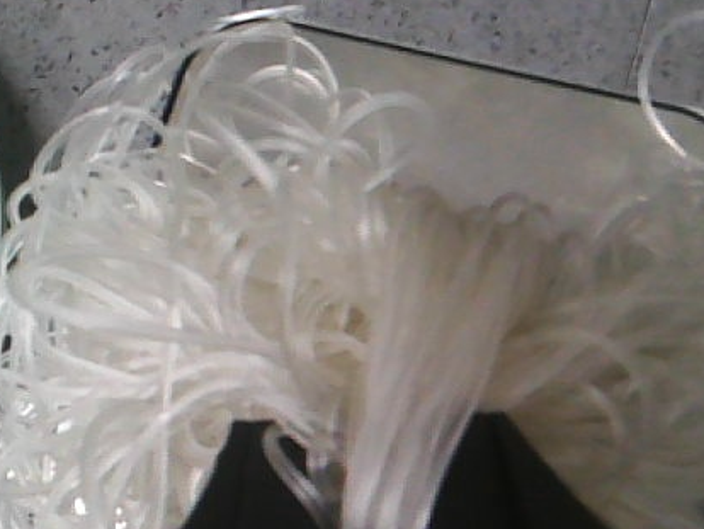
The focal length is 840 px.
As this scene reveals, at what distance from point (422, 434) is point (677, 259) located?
0.085m

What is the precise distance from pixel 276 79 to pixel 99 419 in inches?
3.76

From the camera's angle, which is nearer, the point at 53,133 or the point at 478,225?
the point at 478,225

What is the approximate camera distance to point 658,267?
0.157 m

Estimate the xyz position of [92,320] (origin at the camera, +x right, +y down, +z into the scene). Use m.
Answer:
(-0.043, 0.009, 0.139)

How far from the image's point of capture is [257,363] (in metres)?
0.125

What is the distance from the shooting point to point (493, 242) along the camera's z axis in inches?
4.89

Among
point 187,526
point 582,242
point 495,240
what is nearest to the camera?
point 187,526

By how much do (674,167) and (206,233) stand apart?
10.8 centimetres

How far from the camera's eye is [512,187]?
18.9 cm

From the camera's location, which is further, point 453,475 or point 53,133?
point 53,133

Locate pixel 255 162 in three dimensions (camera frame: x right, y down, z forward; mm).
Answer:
(-18, -19, 154)

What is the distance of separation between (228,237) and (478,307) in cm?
4.5

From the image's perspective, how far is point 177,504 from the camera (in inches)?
5.06

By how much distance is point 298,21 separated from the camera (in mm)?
242

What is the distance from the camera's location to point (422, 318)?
0.114 metres

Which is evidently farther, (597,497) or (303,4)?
(303,4)

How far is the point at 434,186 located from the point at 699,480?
0.274 feet

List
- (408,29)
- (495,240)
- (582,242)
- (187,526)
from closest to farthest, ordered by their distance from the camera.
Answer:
(187,526) → (495,240) → (582,242) → (408,29)

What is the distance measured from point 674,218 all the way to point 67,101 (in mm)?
169

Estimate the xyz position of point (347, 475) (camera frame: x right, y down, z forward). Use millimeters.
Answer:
(-1, 25, 102)

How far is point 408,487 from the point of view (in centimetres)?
10.0

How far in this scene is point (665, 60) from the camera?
230 mm
